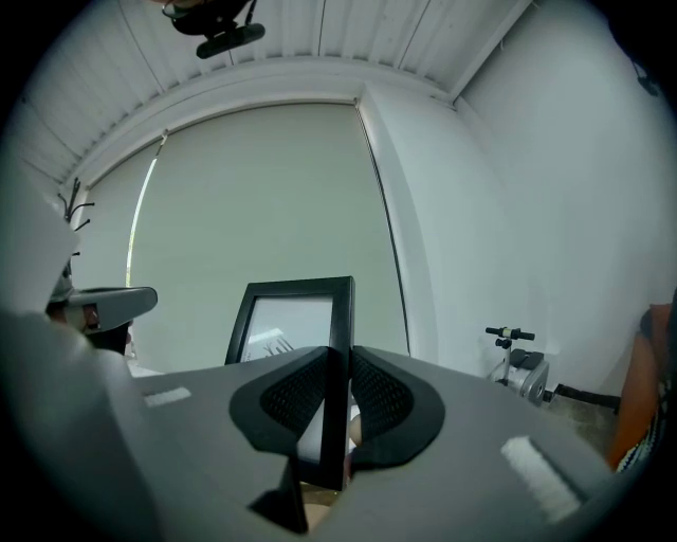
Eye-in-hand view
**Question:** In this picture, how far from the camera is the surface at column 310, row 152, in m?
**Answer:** 0.844 m

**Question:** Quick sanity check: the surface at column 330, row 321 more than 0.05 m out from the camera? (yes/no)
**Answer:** Yes

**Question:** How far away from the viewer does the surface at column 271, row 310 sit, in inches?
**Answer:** 5.1 in

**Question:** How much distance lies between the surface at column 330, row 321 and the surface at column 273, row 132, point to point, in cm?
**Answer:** 127.7 cm

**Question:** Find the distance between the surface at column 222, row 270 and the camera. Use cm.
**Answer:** 68.9 cm

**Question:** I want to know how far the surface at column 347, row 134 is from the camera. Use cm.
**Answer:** 90.4 cm

